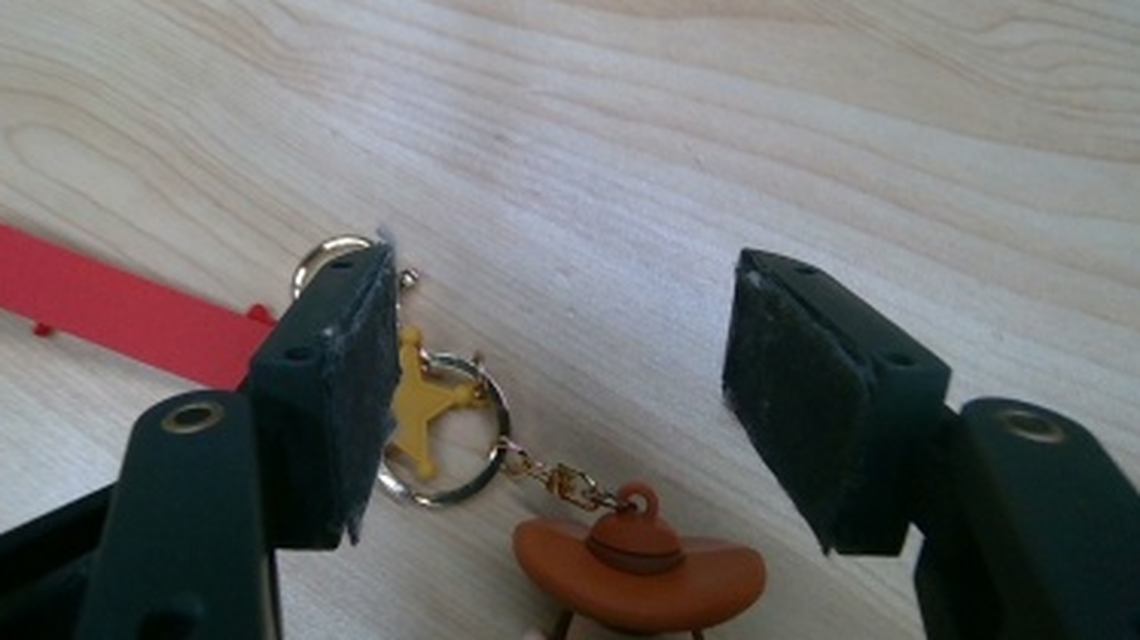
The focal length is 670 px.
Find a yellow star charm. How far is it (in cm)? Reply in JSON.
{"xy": [419, 419], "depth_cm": 13.5}
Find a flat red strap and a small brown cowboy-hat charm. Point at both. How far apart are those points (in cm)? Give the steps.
Flat red strap: at (92, 303), depth ≈ 13.8 cm
Small brown cowboy-hat charm: at (638, 565), depth ≈ 10.4 cm
Gap in the image plane ≈ 11.5 cm
Depth gap = 13.8 − 10.4 = 3.4 cm
Straight-line distance = √(gap in the image plane² + depth gap²) = √(11.5² + 3.4²) = 12.0 cm
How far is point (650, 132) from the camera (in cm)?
16.0
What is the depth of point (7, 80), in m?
0.167
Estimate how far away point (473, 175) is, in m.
0.157
